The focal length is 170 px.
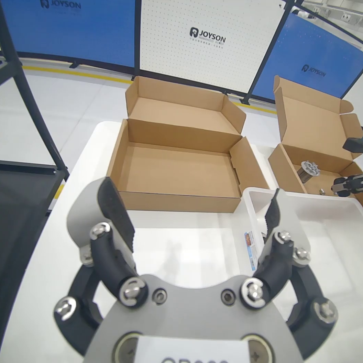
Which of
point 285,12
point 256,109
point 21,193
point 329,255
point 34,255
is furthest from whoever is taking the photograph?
point 256,109

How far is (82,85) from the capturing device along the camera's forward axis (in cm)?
169.8

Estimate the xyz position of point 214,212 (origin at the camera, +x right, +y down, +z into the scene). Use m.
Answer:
(0.073, 0.068, 0.357)

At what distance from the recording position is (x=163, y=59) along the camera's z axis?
170.8 centimetres

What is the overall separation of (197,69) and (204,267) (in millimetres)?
2089

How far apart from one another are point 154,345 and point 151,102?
0.587m

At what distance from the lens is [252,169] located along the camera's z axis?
15.30 inches

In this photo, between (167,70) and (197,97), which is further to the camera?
(167,70)

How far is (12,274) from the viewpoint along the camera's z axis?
1.188 ft

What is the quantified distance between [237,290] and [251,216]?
225 mm

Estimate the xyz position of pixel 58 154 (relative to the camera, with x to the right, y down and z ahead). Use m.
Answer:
(-0.387, -0.084, 0.519)

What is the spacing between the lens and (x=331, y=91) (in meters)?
2.128

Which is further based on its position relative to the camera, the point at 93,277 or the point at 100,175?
the point at 100,175

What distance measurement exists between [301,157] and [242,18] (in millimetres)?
1799

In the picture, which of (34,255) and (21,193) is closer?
(34,255)

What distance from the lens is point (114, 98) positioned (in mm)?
1659

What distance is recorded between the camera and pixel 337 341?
238 mm

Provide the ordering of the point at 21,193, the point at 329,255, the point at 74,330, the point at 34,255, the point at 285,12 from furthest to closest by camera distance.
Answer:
the point at 285,12 > the point at 21,193 > the point at 329,255 > the point at 34,255 > the point at 74,330

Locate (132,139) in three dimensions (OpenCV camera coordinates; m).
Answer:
(-0.127, -0.109, 0.433)

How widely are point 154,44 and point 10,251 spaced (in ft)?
6.430

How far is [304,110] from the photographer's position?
539 millimetres

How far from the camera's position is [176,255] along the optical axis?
0.954ft

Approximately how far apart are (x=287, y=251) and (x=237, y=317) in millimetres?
38
